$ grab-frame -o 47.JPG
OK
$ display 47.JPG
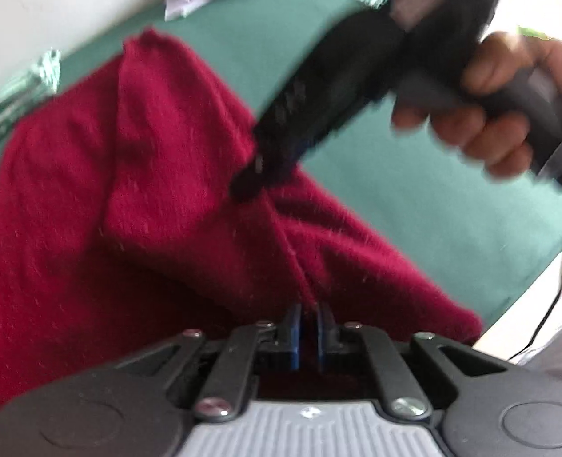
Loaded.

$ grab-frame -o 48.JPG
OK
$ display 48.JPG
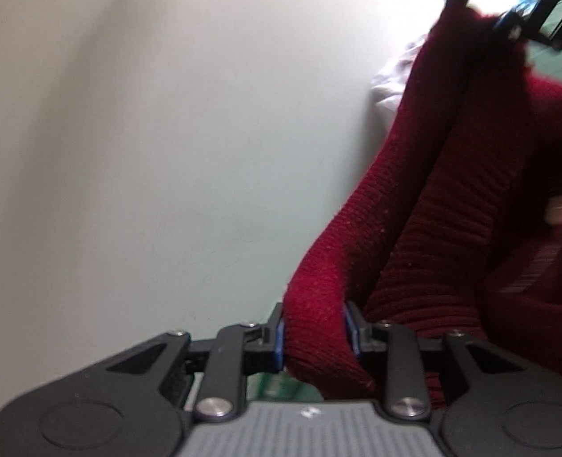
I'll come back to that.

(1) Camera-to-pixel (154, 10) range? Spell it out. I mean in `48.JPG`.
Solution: Four hundred ninety-four millimetres.
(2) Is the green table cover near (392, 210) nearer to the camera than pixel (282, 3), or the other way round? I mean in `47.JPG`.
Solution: The green table cover near (392, 210).
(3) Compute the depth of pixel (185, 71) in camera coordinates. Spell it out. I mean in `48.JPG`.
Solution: Five hundred nineteen millimetres.
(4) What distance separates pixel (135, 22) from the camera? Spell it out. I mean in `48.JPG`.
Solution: Four hundred eighty-eight millimetres.
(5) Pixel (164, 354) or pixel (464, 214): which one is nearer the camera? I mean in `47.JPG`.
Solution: Pixel (164, 354).
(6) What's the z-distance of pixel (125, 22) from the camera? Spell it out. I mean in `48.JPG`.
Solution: Four hundred eighty-two millimetres.
